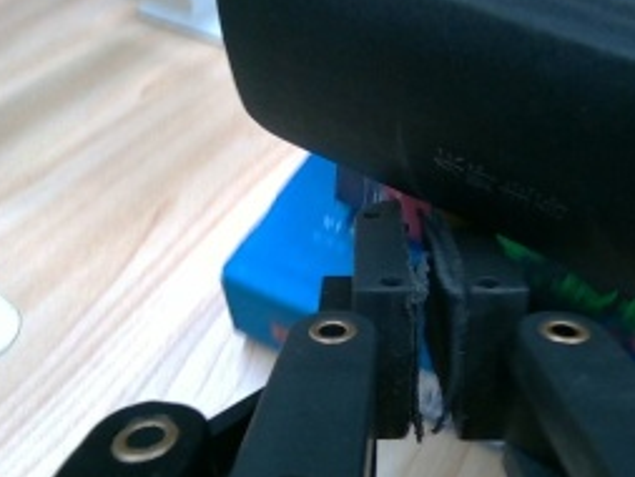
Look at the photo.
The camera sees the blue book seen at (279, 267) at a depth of 144 millimeters.
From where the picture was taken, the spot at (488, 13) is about 67 millimeters away.
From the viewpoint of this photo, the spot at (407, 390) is 83 millimeters away.
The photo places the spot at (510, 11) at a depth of 66 millimeters.
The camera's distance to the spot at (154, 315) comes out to 178 millimeters.
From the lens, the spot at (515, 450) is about 77 millimeters away.
